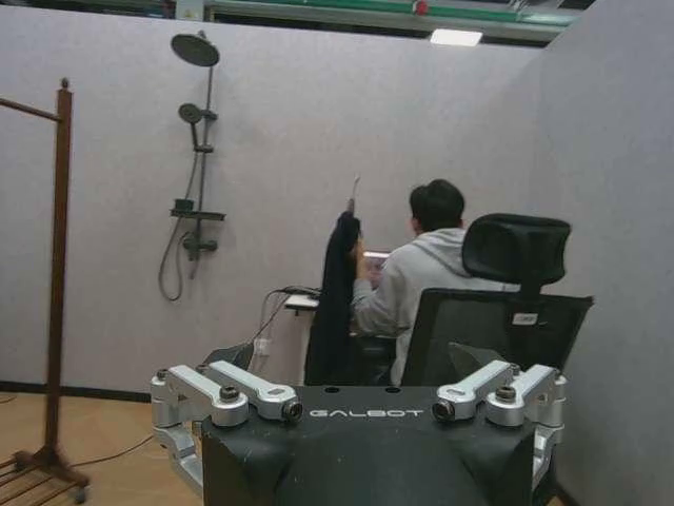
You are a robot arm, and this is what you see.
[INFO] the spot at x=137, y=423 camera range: 2168 mm.
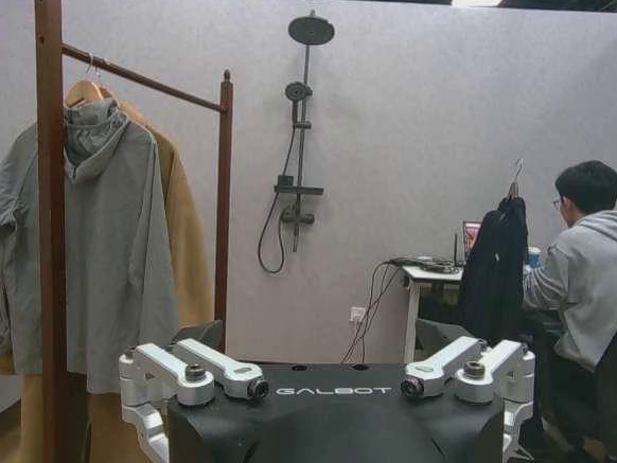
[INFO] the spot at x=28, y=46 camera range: 2340 mm.
